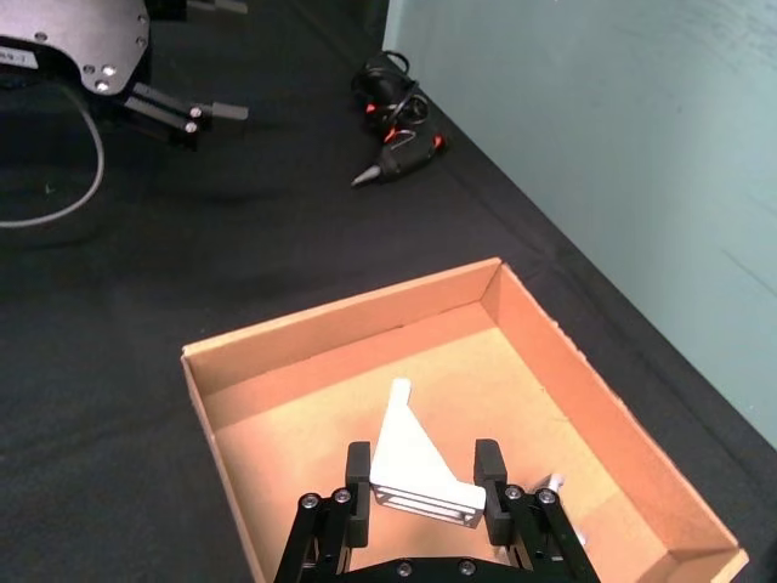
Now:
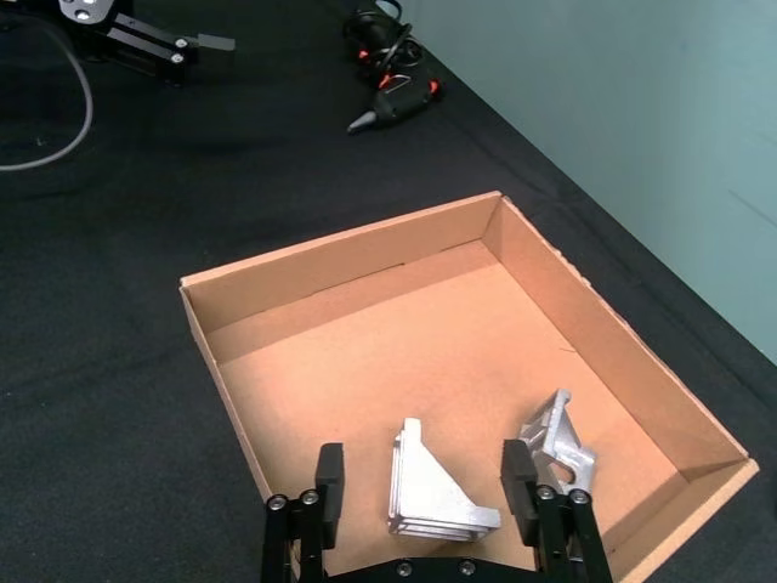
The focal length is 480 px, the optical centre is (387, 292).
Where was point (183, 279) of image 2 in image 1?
[185, 348]
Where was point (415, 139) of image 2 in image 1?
[418, 193]
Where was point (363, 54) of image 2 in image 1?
[370, 108]
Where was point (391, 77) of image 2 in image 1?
[397, 132]
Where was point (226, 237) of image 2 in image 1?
[228, 293]
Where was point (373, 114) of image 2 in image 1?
[377, 169]
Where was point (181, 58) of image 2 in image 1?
[195, 128]
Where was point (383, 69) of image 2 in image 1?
[389, 124]
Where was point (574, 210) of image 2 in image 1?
[571, 272]
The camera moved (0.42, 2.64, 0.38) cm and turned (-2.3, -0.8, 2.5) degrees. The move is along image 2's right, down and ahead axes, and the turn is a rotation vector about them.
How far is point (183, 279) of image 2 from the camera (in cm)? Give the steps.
Same point in image 1: (185, 348)
Lens distortion: small
Without the rotation = (185, 348) rotated by (2.3, 0.8, -2.5) degrees = (196, 337)
Shift in y = 337 - 279 = 58 px
Pixels from centre = 337 - 292 = 45 px
Depth = (focal length * move down - pixels from centre * move ahead) / shift = (480 * 2.64 - 45 * 0.38) / 58 = (1267.2 - 17.1) / 58 = 1250.1 / 58 = 21.6 cm
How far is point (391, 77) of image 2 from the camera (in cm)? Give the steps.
Same point in image 1: (397, 132)
Lens distortion: small
Without the rotation = (397, 132) rotated by (2.3, 0.8, -2.5) degrees = (396, 110)
Shift in y = 110 - 77 = 33 px
Pixels from centre = 110 - 292 = -182 px
Depth = (focal length * move down - pixels from centre * move ahead) / shift = (480 * 2.64 - (-182) * 0.38) / 33 = (1267.2 - (-69.16)) / 33 = 1336.36 / 33 = 40.5 cm
